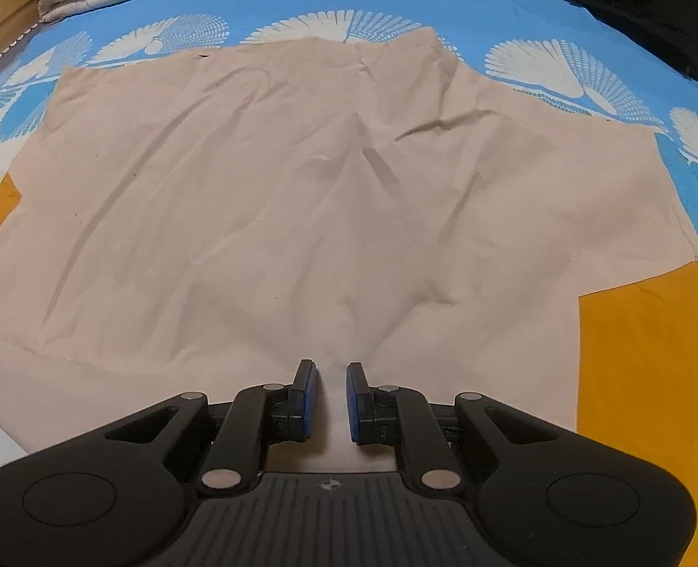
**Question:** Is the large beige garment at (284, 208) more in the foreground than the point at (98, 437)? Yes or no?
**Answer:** no

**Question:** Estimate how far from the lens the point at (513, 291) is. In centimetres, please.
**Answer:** 16.1 cm.

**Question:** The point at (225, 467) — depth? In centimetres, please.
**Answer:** Roughly 5.9 cm.

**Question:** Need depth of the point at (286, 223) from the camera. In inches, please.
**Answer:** 7.0 in or so.

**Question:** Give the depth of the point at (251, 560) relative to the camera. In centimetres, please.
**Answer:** 3.9 cm from the camera.

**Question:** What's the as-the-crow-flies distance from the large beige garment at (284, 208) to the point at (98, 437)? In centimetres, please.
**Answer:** Around 14.2 cm, point to point.

